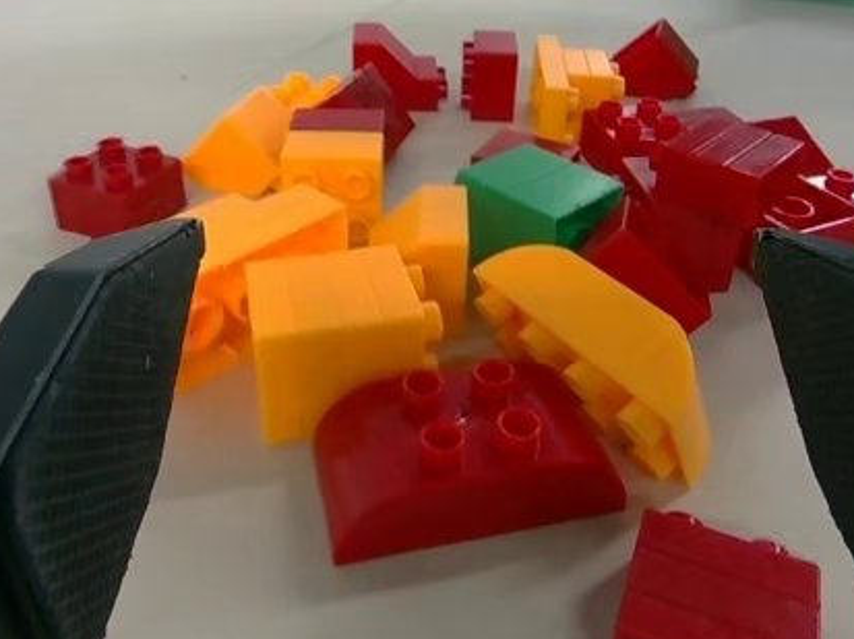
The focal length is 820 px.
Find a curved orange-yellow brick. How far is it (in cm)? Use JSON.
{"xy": [598, 348], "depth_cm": 16.3}
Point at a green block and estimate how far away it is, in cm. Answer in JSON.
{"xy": [538, 201], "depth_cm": 21.2}
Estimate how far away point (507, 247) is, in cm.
22.0
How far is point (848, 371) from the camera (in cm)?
8.0
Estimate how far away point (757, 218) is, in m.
0.22
